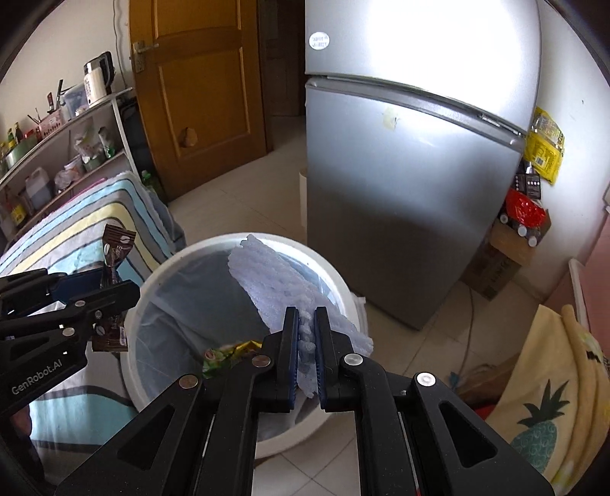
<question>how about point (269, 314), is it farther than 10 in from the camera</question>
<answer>No.</answer>
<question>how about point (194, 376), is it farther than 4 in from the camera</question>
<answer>No.</answer>
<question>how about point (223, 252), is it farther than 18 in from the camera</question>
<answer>No.</answer>
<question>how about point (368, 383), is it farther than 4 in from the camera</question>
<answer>No.</answer>
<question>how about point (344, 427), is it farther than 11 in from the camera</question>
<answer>Yes.</answer>
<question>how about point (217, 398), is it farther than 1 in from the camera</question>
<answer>Yes.</answer>
